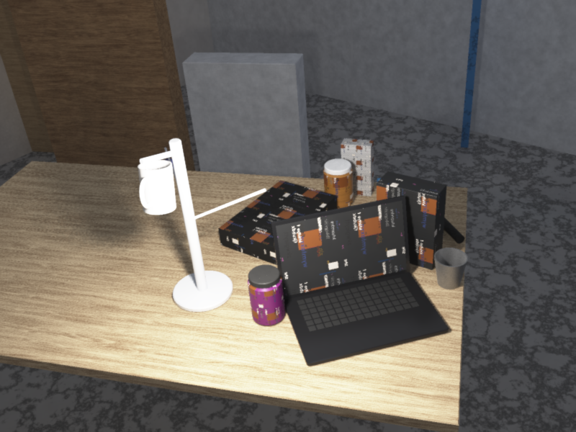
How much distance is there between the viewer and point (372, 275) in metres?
1.529

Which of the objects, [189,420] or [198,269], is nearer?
[198,269]

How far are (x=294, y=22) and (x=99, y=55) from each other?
5.906 ft

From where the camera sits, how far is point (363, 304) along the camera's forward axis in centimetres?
145.8

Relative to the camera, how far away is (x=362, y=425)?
7.441ft

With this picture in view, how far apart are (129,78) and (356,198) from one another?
2074 millimetres

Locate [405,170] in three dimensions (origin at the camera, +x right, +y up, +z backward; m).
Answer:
(0.715, 0.279, -3.826)

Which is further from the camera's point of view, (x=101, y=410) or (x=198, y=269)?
(x=101, y=410)

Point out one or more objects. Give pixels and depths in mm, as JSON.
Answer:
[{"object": "cup", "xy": [447, 273], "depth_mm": 1467}, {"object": "box", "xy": [418, 214], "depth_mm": 1505}]

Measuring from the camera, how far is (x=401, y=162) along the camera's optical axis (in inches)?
154.11

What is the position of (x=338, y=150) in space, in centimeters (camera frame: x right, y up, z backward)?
(32.9, 43.3, -411.9)

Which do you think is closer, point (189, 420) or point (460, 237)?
point (460, 237)

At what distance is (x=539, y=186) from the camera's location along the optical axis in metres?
3.558

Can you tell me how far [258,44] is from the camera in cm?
512.2

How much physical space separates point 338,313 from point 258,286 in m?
0.204

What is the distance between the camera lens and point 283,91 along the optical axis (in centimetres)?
293.4

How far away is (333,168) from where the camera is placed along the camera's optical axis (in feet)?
5.861

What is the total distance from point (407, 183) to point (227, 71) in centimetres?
166.6
